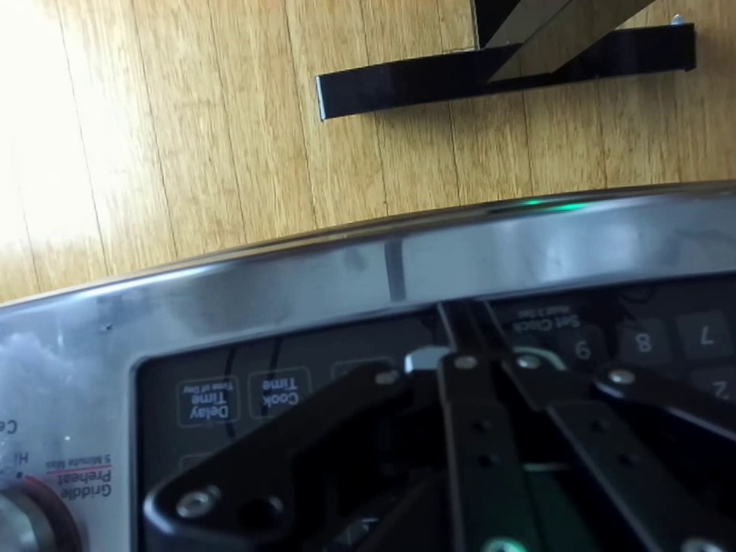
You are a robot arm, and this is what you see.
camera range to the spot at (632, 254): 7 inches.
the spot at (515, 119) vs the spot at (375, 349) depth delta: 34 inches.
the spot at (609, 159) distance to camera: 41 inches.
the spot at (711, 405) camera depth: 4 inches.
